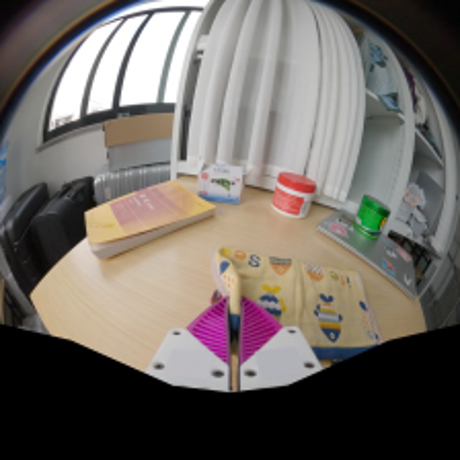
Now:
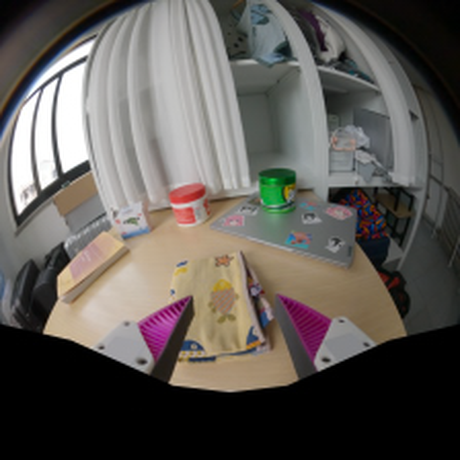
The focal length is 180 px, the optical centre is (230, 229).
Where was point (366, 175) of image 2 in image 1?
[416, 231]
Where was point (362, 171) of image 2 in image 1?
[414, 227]
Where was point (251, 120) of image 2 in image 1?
hidden
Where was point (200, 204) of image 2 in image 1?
[309, 199]
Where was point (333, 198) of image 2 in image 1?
hidden
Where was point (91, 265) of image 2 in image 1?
[157, 216]
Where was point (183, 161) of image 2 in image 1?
[296, 148]
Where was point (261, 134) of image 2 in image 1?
hidden
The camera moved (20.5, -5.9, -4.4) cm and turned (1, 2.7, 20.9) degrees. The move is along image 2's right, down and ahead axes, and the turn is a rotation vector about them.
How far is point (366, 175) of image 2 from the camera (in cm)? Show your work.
Same point in image 1: (416, 231)
Lens distortion: too large to triangulate
Depth by eye ≈ 46.3 cm
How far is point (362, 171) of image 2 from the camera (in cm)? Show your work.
Same point in image 1: (414, 227)
Lens distortion: too large to triangulate
Depth by eye ≈ 47.6 cm
